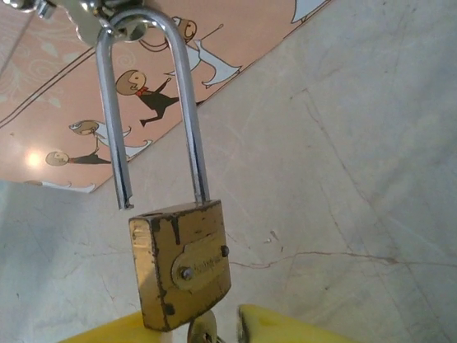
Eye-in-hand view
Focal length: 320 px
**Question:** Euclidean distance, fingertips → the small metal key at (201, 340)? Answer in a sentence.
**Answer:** Measured at the fingertips, my distance to the small metal key at (201, 340) is 0.5 cm.

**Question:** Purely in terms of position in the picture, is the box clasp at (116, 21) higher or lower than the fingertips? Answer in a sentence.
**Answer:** The box clasp at (116, 21) is higher in the picture.

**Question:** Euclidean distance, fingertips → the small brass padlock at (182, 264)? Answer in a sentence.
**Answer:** Measured at the fingertips, my distance to the small brass padlock at (182, 264) is 2.6 cm.

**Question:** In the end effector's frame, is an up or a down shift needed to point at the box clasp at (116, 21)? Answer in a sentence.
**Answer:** For pointing at the box clasp at (116, 21), the required vertical shift in the end effector's frame is up.

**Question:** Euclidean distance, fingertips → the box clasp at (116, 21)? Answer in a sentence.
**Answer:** Measured at the fingertips, my distance to the box clasp at (116, 21) is 8.5 cm.

